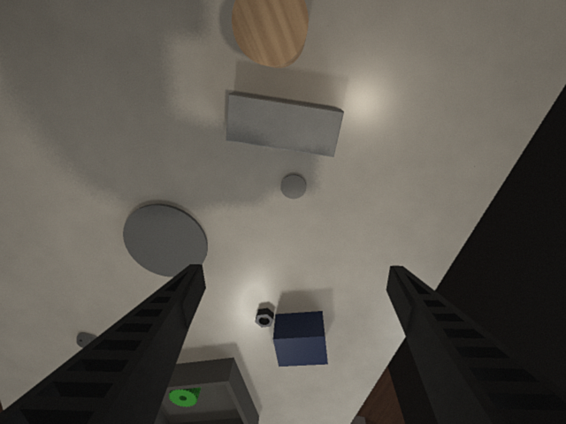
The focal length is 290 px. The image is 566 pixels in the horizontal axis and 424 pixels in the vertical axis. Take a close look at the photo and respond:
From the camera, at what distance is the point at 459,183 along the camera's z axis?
0.258 m

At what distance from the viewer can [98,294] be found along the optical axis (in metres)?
0.337

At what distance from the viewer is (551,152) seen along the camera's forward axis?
0.577 metres

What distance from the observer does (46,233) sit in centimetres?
30.3

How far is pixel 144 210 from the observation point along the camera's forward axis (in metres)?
0.281

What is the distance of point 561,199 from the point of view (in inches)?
21.05

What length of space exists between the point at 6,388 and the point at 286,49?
1.992 ft

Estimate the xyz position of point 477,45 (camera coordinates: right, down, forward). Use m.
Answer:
(0.143, -0.123, 0.212)

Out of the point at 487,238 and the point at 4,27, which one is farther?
the point at 487,238

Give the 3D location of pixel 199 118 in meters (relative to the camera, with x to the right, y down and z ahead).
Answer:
(-0.071, -0.079, 0.244)

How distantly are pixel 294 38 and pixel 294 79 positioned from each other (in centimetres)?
7.7

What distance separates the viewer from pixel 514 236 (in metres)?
0.613

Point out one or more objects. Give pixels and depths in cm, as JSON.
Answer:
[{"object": "cylinder", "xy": [271, 30], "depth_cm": 15.1}, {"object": "coaster", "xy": [164, 239], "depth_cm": 29.5}, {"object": "block", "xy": [300, 339], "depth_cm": 30.4}, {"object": "coin", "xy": [293, 186], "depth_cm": 26.5}, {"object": "box", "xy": [283, 124], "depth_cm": 22.2}, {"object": "nut", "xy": [264, 321], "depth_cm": 33.8}]

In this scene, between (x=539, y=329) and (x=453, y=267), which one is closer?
(x=539, y=329)

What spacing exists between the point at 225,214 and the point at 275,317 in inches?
5.47

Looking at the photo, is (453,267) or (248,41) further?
(453,267)

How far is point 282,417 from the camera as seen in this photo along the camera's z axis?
428mm

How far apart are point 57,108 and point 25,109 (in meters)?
0.030
